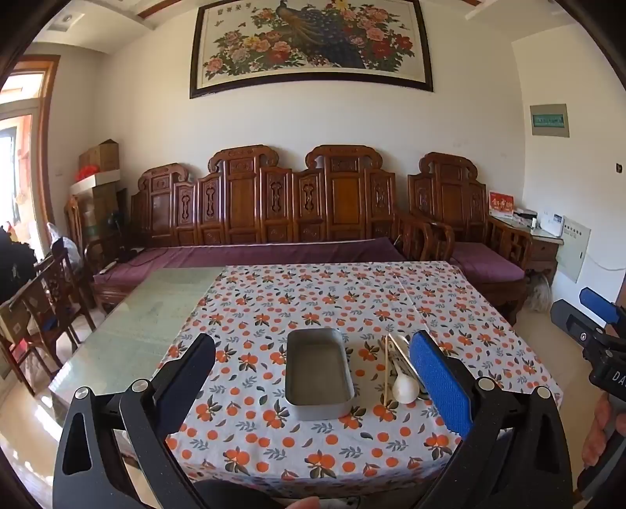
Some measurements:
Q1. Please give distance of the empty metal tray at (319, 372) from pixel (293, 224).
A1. about 1.23 m

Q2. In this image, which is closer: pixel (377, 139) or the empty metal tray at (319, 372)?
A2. the empty metal tray at (319, 372)

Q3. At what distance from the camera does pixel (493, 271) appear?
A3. about 1.06 m

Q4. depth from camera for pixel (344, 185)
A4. about 1.54 m

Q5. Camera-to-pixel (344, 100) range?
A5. about 1.37 m

